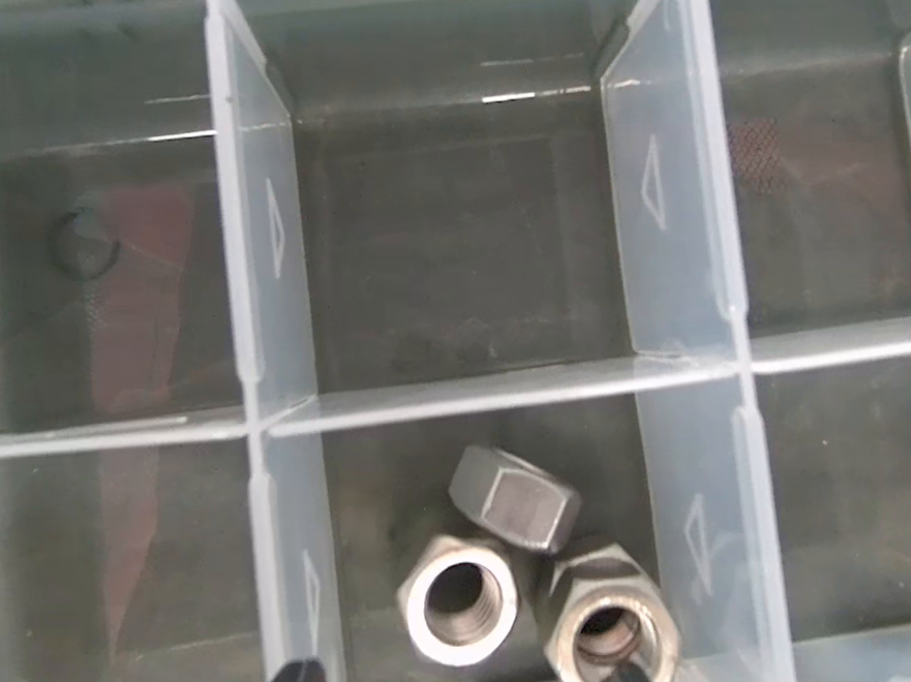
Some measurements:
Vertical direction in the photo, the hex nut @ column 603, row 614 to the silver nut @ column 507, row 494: up.
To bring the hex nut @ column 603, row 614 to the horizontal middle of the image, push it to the left.
